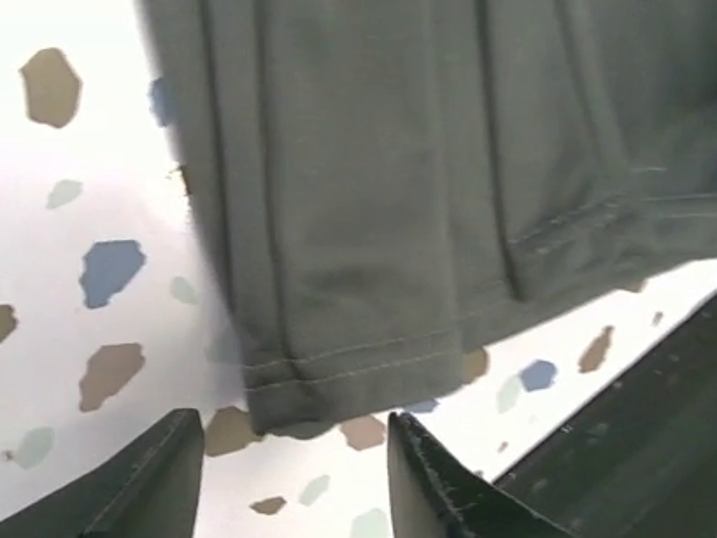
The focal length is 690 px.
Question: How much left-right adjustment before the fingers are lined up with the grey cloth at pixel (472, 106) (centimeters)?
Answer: 4.8 right

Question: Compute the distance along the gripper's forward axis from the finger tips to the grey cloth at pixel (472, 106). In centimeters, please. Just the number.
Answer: 8.8

